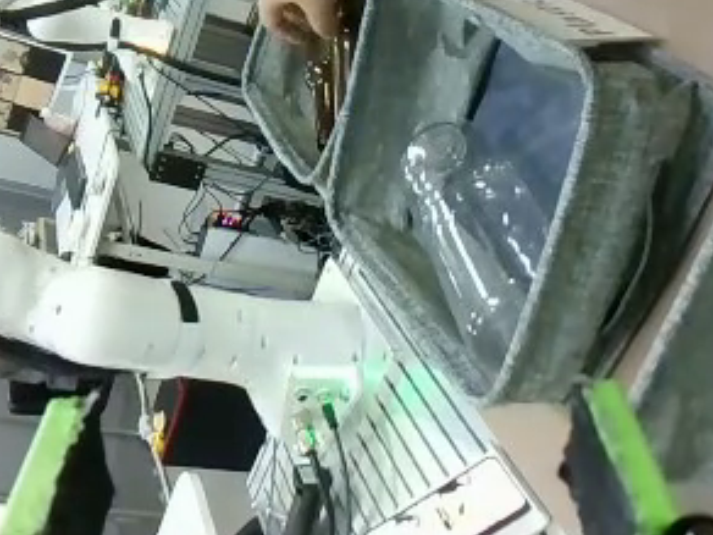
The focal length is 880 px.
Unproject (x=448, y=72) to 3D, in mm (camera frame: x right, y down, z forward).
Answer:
(75, -157, 700)

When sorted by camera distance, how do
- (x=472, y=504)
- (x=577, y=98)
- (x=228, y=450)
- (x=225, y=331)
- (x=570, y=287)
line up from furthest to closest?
(x=228, y=450) > (x=225, y=331) > (x=472, y=504) > (x=577, y=98) > (x=570, y=287)

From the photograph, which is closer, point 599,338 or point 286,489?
point 599,338

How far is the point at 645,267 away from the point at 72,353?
641 millimetres

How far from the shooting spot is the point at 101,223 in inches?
91.24

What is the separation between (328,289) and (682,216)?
28.61 inches

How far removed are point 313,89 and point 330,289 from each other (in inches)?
13.67

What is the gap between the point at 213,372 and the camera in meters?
1.034

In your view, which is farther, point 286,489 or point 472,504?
point 286,489

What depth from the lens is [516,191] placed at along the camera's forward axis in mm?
645

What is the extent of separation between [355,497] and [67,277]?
0.431 m

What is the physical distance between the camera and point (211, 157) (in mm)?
2437

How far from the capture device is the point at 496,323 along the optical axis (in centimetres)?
55.3

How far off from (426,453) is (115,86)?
1.830 metres

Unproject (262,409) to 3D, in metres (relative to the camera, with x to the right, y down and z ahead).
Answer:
(-0.115, 0.176, 1.079)

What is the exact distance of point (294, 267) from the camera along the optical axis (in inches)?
100.37

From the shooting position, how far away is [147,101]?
2260 mm

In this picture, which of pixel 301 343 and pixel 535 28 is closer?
pixel 535 28

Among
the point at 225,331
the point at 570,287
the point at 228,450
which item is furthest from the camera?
the point at 228,450

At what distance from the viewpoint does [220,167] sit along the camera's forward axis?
2407 mm

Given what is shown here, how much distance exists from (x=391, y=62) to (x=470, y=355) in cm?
25.4

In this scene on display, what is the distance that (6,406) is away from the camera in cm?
406.5

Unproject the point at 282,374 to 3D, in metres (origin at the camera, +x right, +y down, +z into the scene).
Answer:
(-0.088, 0.129, 1.044)
